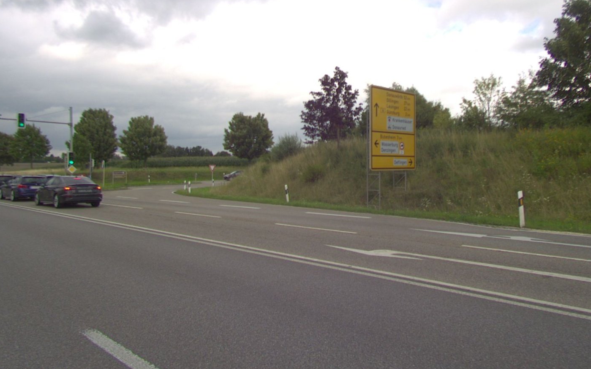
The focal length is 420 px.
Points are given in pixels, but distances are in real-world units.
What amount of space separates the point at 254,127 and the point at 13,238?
6750cm

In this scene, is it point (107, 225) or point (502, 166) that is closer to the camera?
point (107, 225)

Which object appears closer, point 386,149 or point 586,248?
point 586,248

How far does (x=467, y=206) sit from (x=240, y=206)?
36.9 ft

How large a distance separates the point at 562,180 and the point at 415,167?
7.10 meters

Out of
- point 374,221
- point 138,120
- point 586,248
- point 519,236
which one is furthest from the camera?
point 138,120

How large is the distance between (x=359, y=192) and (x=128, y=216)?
11.9 m

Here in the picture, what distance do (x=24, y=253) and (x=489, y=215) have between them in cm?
1420

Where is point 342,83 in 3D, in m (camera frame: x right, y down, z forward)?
(3.41, -7.07, 29.90)

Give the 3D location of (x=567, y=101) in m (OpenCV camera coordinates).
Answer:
(16.02, -4.71, 23.72)

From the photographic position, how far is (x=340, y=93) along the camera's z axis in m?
30.3

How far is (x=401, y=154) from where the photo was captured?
825 inches

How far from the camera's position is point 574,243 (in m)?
9.22

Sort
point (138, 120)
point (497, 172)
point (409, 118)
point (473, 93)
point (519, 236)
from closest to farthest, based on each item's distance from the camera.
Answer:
1. point (519, 236)
2. point (497, 172)
3. point (409, 118)
4. point (473, 93)
5. point (138, 120)

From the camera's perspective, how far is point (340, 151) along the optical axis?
30.7 metres

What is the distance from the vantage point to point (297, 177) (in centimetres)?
2971

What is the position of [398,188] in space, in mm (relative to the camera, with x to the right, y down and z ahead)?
(5372, 206, 21489)

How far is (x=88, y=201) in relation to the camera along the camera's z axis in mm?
19250

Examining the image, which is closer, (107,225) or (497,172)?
(107,225)

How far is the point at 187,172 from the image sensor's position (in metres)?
74.9

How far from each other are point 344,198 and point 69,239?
15360 millimetres

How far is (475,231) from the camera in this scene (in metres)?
11.3

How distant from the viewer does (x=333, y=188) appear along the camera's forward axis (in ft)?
83.1
